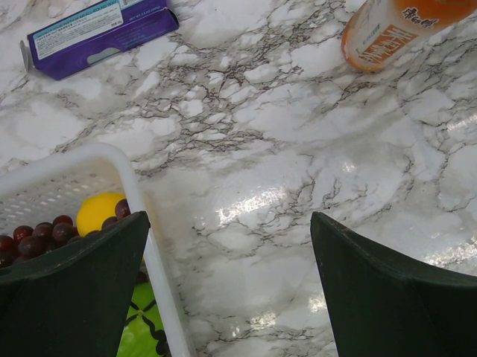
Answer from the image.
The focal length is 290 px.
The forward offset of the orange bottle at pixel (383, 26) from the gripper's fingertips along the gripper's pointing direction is 17.2cm.
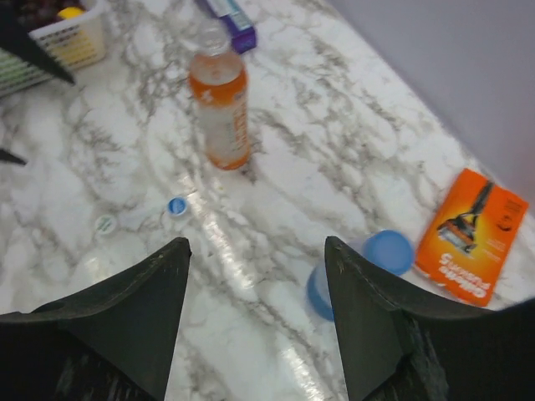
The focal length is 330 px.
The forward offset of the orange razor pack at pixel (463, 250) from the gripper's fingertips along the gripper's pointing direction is 14.5cm.
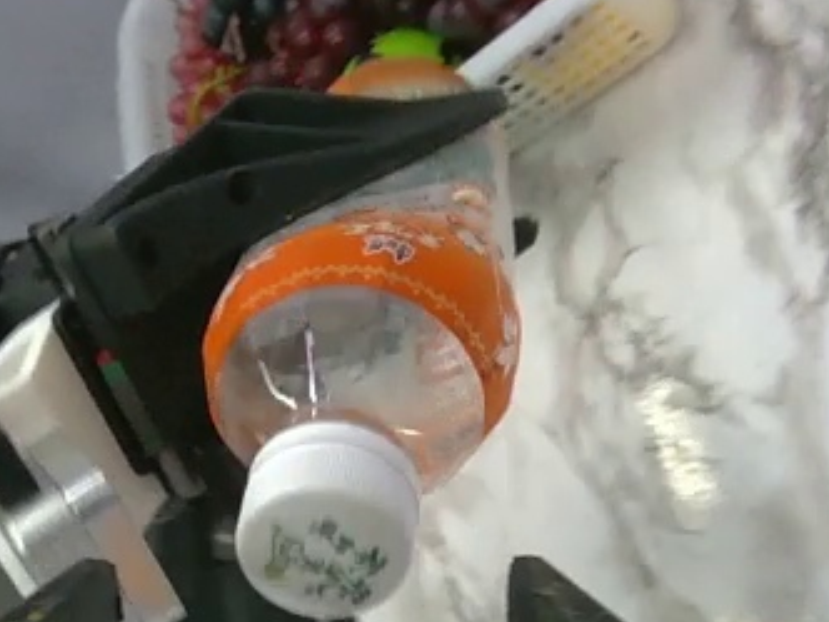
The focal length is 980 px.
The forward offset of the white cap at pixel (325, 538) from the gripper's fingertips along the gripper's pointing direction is 1.1cm.
